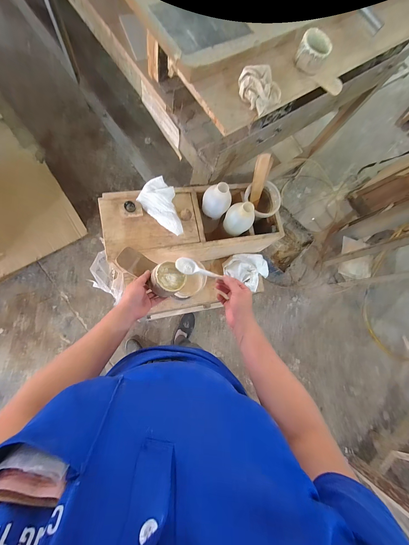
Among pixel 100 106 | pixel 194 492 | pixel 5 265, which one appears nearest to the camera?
pixel 194 492

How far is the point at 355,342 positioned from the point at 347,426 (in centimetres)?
55.2

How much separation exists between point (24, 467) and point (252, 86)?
2.329 ft

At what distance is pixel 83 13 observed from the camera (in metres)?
0.712

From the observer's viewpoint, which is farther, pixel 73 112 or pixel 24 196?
pixel 73 112

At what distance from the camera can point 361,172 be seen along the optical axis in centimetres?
165.4

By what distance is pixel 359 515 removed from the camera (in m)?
0.193

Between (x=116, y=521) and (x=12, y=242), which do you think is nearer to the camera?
(x=116, y=521)

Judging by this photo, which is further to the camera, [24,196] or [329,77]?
[24,196]

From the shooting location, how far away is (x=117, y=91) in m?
1.376

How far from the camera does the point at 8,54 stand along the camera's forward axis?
1.348 meters

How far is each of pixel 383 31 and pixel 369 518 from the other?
108.5 centimetres

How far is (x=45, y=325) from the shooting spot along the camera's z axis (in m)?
1.160

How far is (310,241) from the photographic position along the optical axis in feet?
4.722

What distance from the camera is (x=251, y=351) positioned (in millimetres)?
410

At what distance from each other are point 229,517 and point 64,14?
2.165 meters

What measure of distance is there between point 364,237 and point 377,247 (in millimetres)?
383

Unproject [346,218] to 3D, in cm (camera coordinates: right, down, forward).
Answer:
(109.9, -42.0, 165.7)

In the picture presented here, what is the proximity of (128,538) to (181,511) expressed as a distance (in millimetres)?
35

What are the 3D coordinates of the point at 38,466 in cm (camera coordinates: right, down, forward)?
(-11.3, 13.2, 14.6)

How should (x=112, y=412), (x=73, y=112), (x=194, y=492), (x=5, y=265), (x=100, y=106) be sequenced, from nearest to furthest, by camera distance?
(x=194, y=492), (x=112, y=412), (x=5, y=265), (x=100, y=106), (x=73, y=112)

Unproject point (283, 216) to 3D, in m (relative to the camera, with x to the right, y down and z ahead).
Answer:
(0.538, -0.382, 1.456)

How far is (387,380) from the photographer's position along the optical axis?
151.6 centimetres
